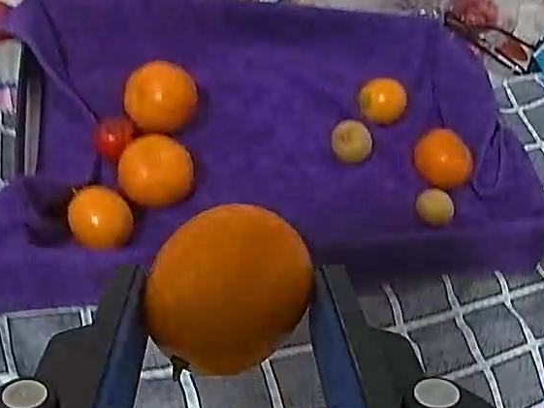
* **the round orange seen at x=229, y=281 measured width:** 34 millimetres
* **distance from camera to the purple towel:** 430 millimetres
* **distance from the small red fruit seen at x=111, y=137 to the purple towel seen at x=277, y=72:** 149 millimetres
